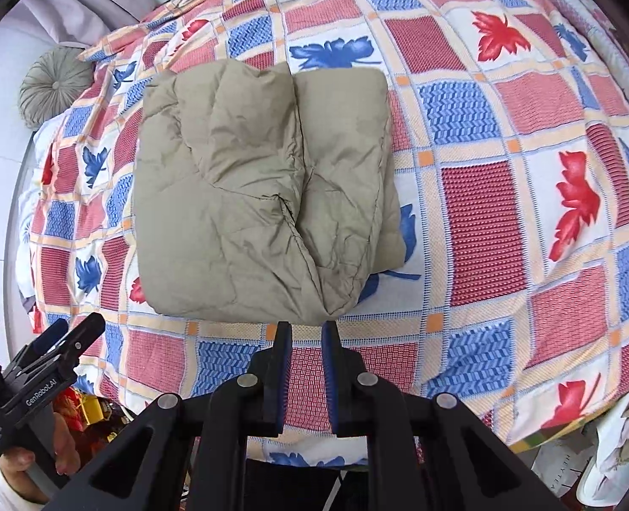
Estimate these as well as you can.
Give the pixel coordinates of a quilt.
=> (481, 212)
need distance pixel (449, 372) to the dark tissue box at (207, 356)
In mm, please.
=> no dark tissue box visible
